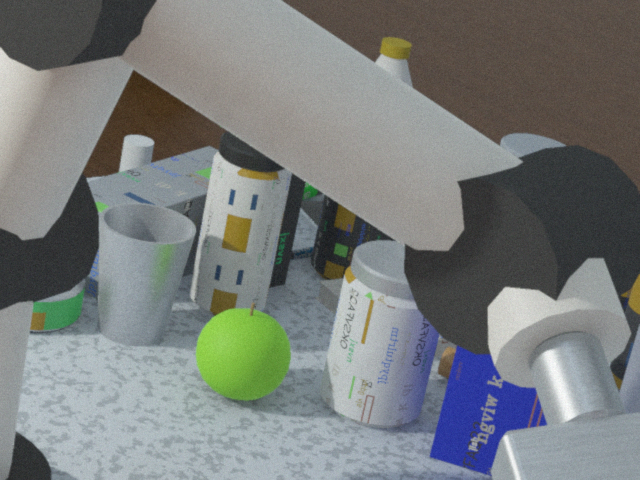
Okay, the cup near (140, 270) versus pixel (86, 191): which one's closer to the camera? Pixel (86, 191) is closer.
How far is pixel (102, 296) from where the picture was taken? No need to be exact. Maybe 1.4 metres.
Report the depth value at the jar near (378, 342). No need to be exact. 1.3 metres, roughly.
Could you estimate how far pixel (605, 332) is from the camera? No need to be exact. About 0.9 metres from the camera.
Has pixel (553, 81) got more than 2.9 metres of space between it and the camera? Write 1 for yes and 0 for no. 1
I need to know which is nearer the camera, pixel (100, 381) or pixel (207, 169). Pixel (100, 381) is nearer.
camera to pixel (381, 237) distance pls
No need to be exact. The depth is 1.5 metres.
